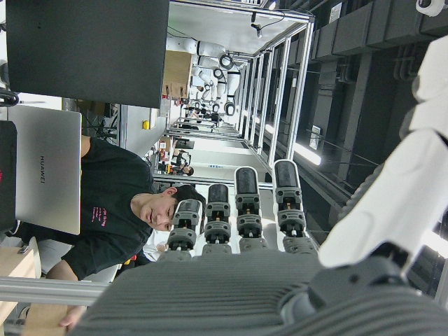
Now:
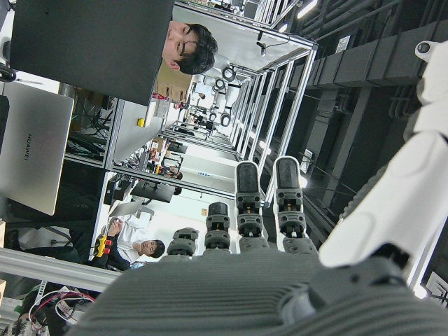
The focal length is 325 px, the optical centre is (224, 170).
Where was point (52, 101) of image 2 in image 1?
[59, 118]
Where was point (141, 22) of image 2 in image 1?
[139, 20]
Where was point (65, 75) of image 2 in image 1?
[68, 89]
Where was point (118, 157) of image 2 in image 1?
hidden
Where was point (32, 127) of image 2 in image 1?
[43, 148]
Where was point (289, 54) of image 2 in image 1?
[285, 32]
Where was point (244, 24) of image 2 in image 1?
[234, 7]
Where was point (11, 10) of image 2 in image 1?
[2, 31]
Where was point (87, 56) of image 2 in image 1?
[88, 66]
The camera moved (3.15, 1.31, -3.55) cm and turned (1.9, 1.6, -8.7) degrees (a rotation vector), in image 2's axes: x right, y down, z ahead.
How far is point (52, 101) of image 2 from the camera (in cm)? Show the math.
In image 1: (59, 118)
Lens distortion: small
With the camera's turn undone = (59, 118) rotated by (-1.9, -1.6, 8.7) degrees = (58, 103)
Disparity in x = 58 - 52 = 6 px, too small to triangulate
Depth by eye ~ 82.5 cm
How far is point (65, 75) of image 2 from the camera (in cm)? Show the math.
In image 1: (68, 89)
Lens distortion: small
With the camera's turn undone = (68, 89) rotated by (-1.9, -1.6, 8.7) degrees = (72, 76)
Disparity in x = 72 - 65 = 7 px, too small to triangulate
Depth by eye ~ 70.7 cm
